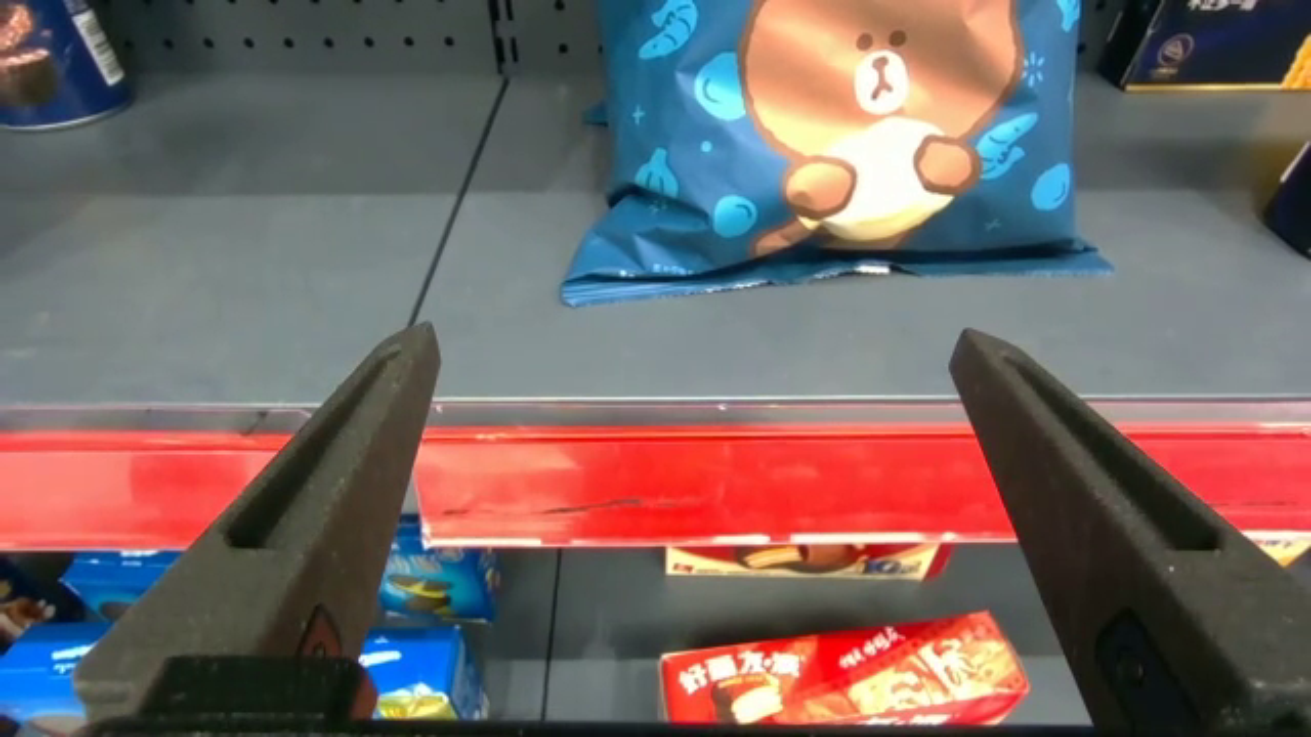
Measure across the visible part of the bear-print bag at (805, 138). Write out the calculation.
Real size ≈ 15.7 cm
Endpoints: (614, 151), (1072, 122)
Size in the image = √((1072 - 614)² + (151 - 122)²) = 459 px
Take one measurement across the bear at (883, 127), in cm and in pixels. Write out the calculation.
Real size ≈ 7.4 cm
Endpoints: (756, 127), (982, 127)
Size in the image = 982 - 756 = 226 px
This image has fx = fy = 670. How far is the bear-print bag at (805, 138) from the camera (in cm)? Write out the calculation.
Distance from the camera = focal length · real size / size in the image = 670 · 15.7 / 459 = 22.9 cm
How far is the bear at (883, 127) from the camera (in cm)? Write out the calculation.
Distance from the camera = focal length · real size / size in the image = 670 · 7.4 / 226 = 21.9 cm
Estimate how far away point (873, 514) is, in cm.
21.6
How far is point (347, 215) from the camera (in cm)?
29.1
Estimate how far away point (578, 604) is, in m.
0.591
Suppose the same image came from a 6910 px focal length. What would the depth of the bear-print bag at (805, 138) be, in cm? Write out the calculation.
Distance from the camera = focal length · real size / size in the image = 6910 · 15.7 / 459 = 236.4 cm
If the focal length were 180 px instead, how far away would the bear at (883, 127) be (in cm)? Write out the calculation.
Distance from the camera = focal length · real size / size in the image = 180 · 7.4 / 226 = 5.9 cm
